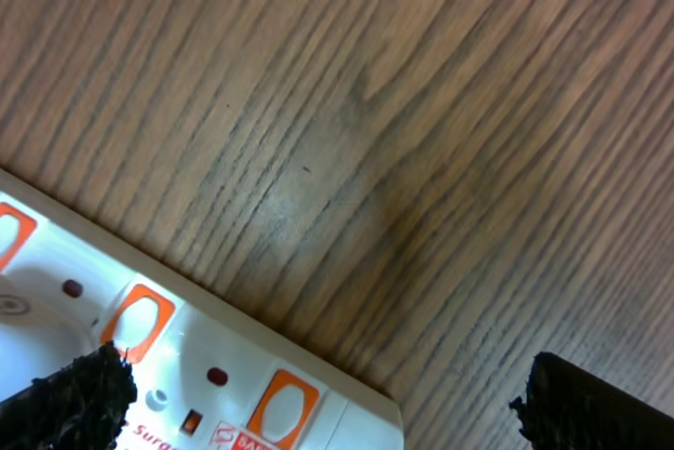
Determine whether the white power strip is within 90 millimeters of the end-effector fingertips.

Yep

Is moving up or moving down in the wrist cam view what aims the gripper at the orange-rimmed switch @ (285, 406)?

It's down.

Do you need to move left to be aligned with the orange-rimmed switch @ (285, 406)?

Yep

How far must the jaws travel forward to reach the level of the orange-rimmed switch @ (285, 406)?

About 20 millimeters.

